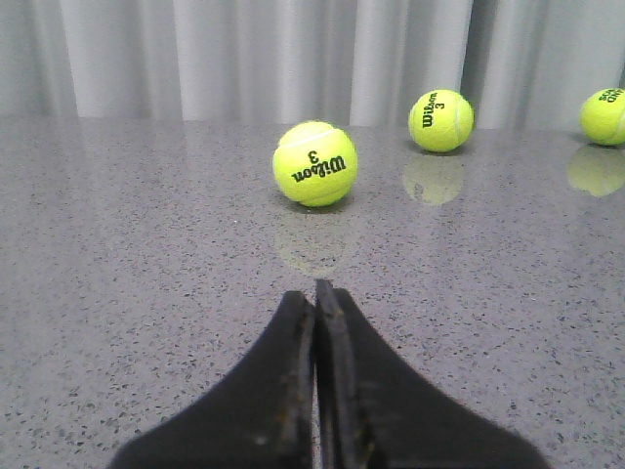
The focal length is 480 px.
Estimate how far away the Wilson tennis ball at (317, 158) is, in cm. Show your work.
Physical size: about 6.5 cm
Edge pixels: (298, 202), (332, 125)
Size in pixels = sqrt((332 - 298)^2 + (202 - 125)^2) = 84 px
Distance from the camera = focal length * physical size / size in pixels = 480 * 6.5 / 84 = 37.1 cm
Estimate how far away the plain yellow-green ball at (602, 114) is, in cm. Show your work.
Physical size: about 6.2 cm
Edge pixels: (602, 90), (602, 144)
Size in pixels = 144 - 90 = 54 px
Distance from the camera = focal length * physical size / size in pixels = 480 * 6.2 / 54 = 55.1 cm
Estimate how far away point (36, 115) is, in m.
0.661
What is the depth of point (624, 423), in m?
0.195
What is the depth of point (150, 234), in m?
0.342
